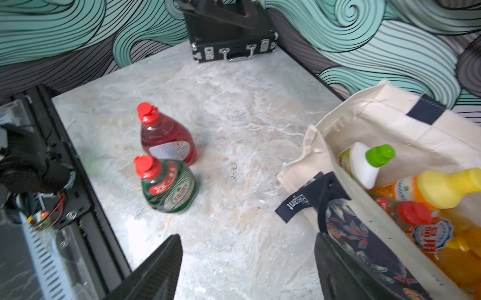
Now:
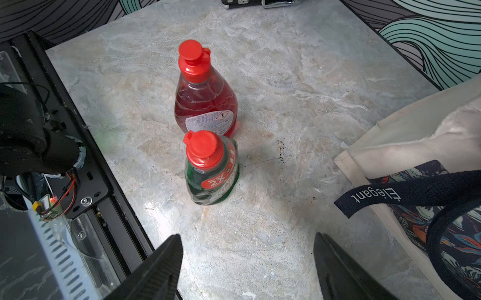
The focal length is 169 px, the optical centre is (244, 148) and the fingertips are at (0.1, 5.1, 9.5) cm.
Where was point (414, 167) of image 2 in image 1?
[313, 177]
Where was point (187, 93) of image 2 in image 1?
[147, 132]
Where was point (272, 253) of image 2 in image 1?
[222, 254]
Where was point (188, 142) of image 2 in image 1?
[136, 162]
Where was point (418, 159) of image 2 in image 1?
[315, 171]
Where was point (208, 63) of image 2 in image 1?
[156, 114]
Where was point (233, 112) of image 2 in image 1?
[189, 142]
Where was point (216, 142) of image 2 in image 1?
[152, 161]
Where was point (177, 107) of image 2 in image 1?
[142, 140]
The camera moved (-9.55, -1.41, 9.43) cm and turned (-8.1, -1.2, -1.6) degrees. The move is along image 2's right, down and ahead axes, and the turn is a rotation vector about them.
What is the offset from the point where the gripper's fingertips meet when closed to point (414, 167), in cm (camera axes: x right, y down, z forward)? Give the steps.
Match in image 1: (313, 177)
Lens distortion: small
With the camera's turn undone = (313, 177) rotated by (8.1, 1.2, 1.6) degrees = (316, 155)
Disparity in x = 316 − 414 = -98 px
Pixels from centre = 316 − 244 = 72 px
Depth = (focal length × move right − pixels from centre × move ahead) ÷ disparity = (169 × (-9.55) − 72 × 9.43) ÷ (-98) = (-1613.95 − 678.96) ÷ (-98) = -2292.91 ÷ (-98) = 23.4 cm
Right of the camera ≈ 23.5 cm
Down from the camera ≈ 2.4 cm
From the fingertips = (right, down, depth) − fingertips = (23.5, 2.4, 23.4) − (0.1, 5.1, 9.5) = (23.4, -2.7, 13.9) cm
If I closed now, would that point be between the fingertips? no
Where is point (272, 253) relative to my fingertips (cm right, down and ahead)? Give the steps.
Match in image 1: (222, 254)
Lens distortion: small
With the camera's turn undone = (222, 254) rotated by (8.1, 1.2, 1.6) degrees = (225, 222)
Disparity in x = 225 − 272 = -47 px
Pixels from centre = 225 − 244 = -19 px
Depth = (focal length × move right − pixels from centre × move ahead) ÷ disparity = (169 × (-9.55) − (-19) × 9.43) ÷ (-47) = (-1613.95 − (-179.17)) ÷ (-47) = -1434.78 ÷ (-47) = 30.5 cm
Right of the camera ≈ 5.1 cm
Down from the camera ≈ 17.8 cm
From the fingertips = (right, down, depth) − fingertips = (5.1, 17.8, 30.5) − (0.1, 5.1, 9.5) = (5.0, 12.7, 21.0) cm
If I closed now, would that point be between the fingertips? no
